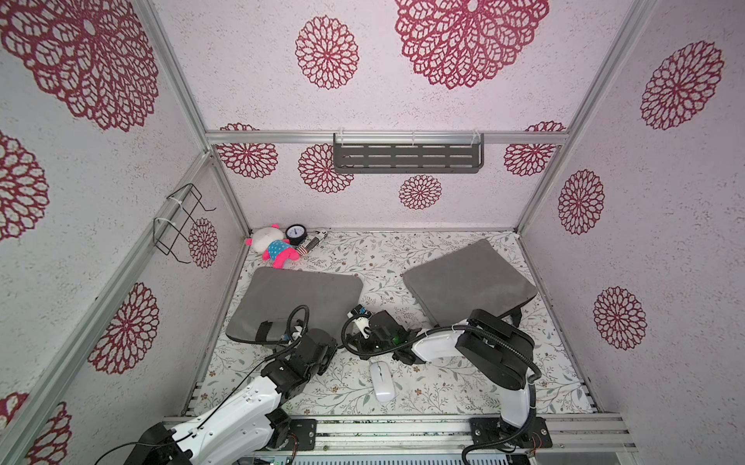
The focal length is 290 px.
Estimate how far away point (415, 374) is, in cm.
85.9
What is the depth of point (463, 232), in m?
1.24
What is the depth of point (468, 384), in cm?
83.9
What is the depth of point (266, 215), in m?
1.22
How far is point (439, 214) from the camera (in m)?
1.23
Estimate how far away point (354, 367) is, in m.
0.87
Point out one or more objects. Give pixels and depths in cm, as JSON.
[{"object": "white computer mouse", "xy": [383, 384], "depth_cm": 82.1}, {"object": "black round gauge", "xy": [297, 233], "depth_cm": 119.6}, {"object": "aluminium front rail", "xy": [336, 433], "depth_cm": 76.8}, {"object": "pink white plush toy", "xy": [271, 241], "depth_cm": 110.9}, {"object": "small striped tool", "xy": [302, 249], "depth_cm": 112.5}]
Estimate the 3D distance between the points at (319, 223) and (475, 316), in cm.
86.5
